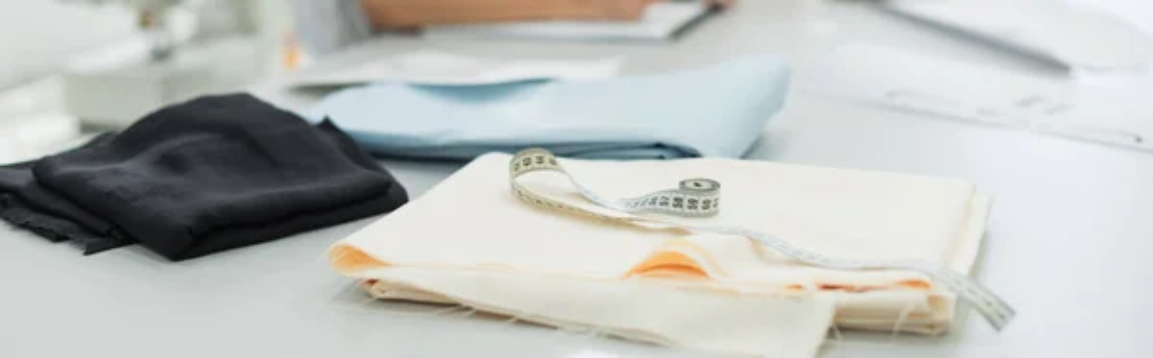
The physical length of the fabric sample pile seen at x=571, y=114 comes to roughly 0.38 m.
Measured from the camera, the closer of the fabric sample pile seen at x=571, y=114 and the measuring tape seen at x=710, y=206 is the measuring tape.
